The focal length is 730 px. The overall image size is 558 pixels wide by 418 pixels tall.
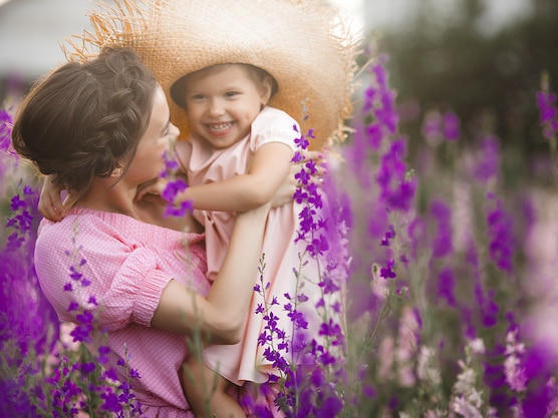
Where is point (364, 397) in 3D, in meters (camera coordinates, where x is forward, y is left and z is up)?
(2.54, -0.30, -0.66)

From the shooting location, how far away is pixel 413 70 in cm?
1119

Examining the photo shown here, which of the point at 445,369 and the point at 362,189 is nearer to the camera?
the point at 445,369

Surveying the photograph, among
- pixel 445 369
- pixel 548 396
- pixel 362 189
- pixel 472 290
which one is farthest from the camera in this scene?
pixel 362 189

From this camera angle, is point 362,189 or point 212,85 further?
point 362,189

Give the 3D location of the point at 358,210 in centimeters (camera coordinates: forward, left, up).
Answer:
(445, -49, -1)

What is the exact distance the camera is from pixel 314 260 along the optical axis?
1.99m

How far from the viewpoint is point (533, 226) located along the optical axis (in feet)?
15.0

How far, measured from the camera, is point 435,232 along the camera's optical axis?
4.28 m

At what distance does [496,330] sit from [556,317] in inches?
20.3

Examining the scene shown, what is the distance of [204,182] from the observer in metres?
2.03

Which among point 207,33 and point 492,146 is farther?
point 492,146

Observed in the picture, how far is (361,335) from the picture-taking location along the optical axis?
6.99 feet

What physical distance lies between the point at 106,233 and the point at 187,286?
0.24 meters

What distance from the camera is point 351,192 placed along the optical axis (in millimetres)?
4683

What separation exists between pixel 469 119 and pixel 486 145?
6.69 m

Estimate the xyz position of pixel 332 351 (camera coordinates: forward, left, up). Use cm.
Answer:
(184, -14, -36)

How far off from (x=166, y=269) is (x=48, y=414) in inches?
19.2

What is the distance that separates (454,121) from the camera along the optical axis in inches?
213

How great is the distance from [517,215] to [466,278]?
1399 mm

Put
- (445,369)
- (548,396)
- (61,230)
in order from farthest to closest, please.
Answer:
(445,369) → (548,396) → (61,230)

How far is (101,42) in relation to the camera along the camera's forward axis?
1928mm

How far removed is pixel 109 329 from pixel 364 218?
2750 mm
